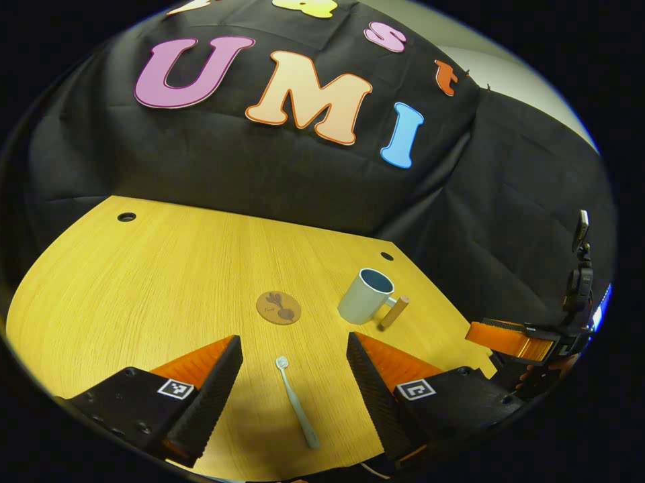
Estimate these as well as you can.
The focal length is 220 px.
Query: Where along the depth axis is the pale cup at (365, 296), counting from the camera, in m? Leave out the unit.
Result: 0.345
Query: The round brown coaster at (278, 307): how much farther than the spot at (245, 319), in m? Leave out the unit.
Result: 0.049
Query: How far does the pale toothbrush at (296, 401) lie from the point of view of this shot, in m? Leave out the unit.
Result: 0.192
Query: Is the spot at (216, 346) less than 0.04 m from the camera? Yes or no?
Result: No
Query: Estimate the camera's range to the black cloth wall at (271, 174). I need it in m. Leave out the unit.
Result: 0.584
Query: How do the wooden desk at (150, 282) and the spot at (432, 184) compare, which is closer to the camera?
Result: wooden desk at (150, 282)
